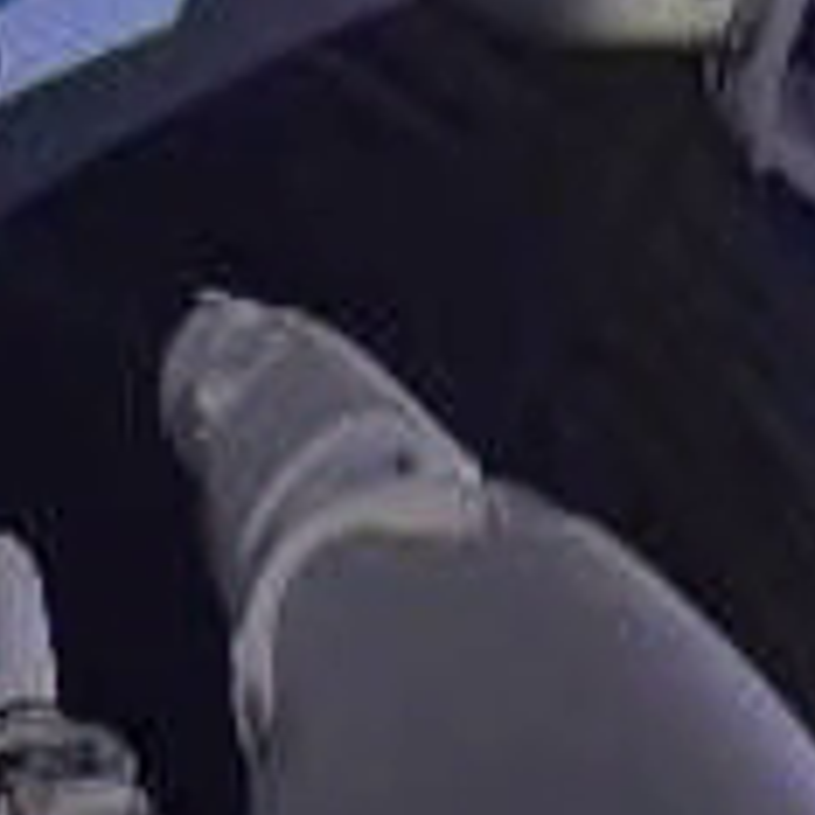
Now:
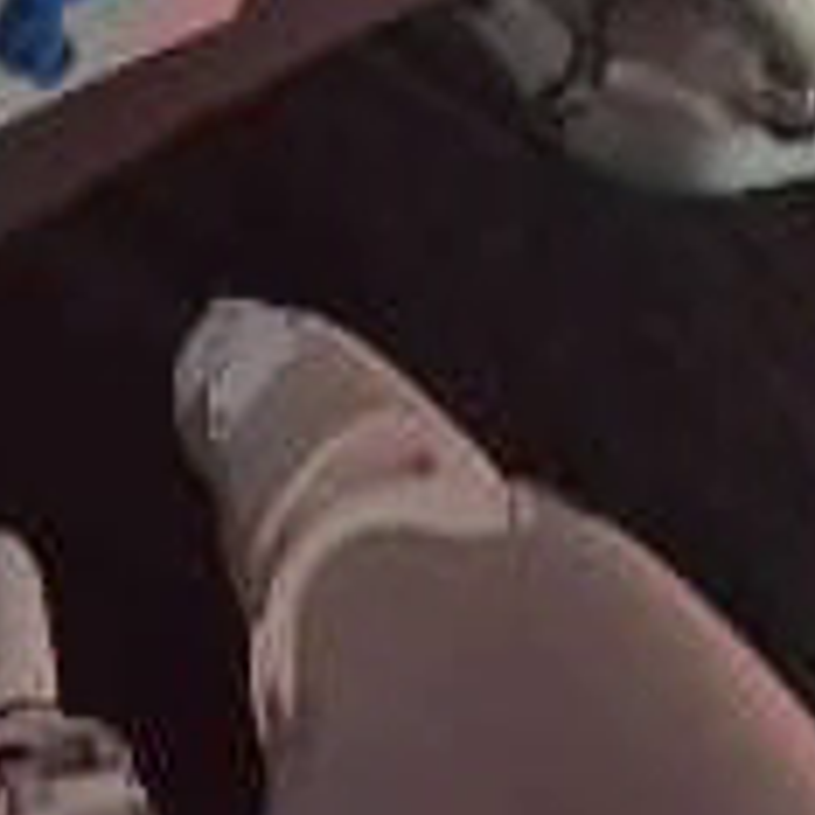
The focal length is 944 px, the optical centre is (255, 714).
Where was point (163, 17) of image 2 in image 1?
[99, 22]
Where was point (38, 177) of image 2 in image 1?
out of view
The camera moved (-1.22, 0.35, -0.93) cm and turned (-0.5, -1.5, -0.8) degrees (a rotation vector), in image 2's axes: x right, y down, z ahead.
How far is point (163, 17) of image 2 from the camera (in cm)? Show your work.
Match in image 1: (99, 22)
Lens distortion: too large to triangulate
Estimated depth ≈ 32.9 cm
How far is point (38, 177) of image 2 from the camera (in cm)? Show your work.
Match in image 1: out of view, so can't triangulate
Estimated depth ≈ 35.2 cm
